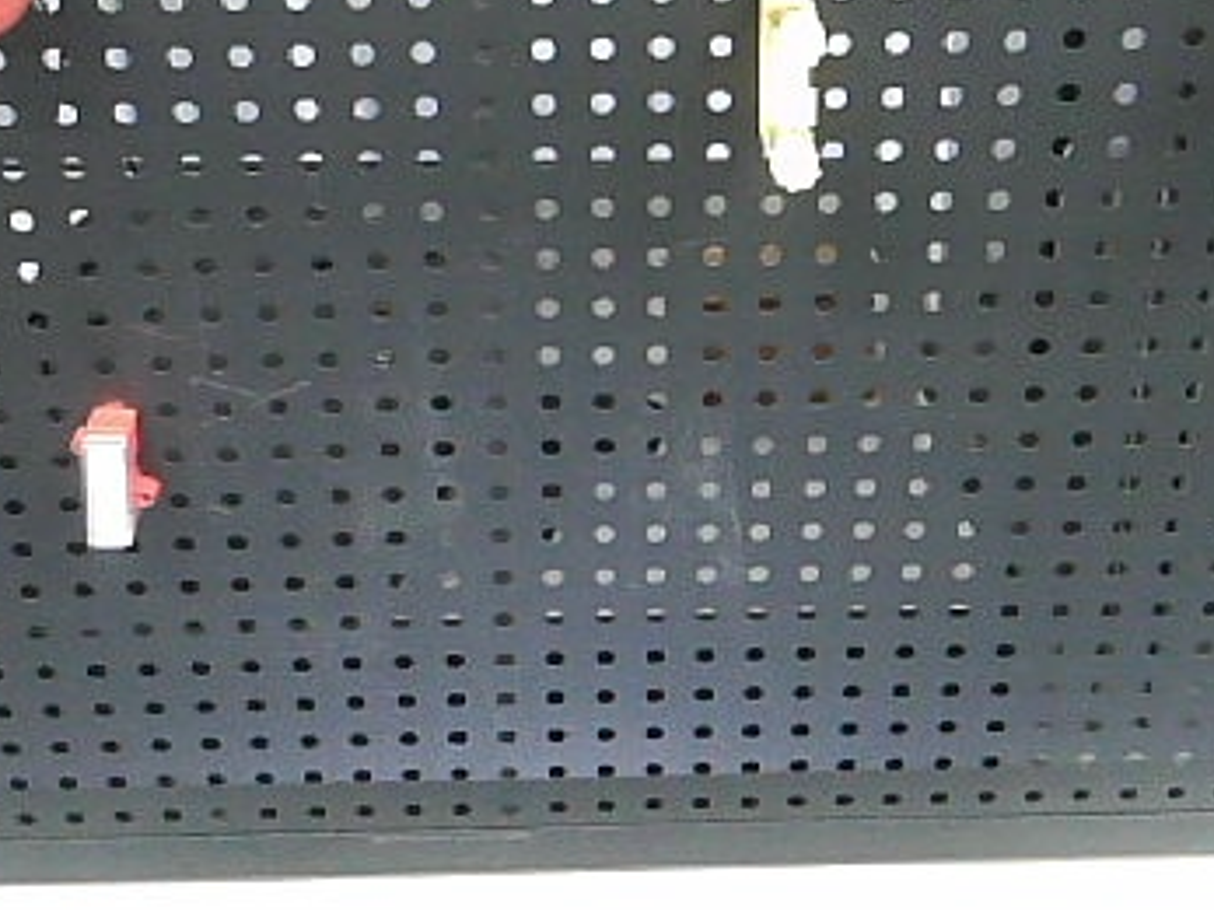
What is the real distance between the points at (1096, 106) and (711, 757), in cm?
25.0
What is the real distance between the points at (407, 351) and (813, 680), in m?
0.173
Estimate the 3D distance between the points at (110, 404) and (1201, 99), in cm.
31.8
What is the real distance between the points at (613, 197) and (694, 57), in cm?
4.7
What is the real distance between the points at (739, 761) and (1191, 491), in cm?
17.0
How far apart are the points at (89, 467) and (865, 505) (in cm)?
22.8
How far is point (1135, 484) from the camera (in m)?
0.522
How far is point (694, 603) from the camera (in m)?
0.534
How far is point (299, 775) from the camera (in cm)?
56.5
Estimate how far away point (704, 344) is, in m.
0.498
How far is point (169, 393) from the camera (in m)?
0.496
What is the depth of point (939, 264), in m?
0.486
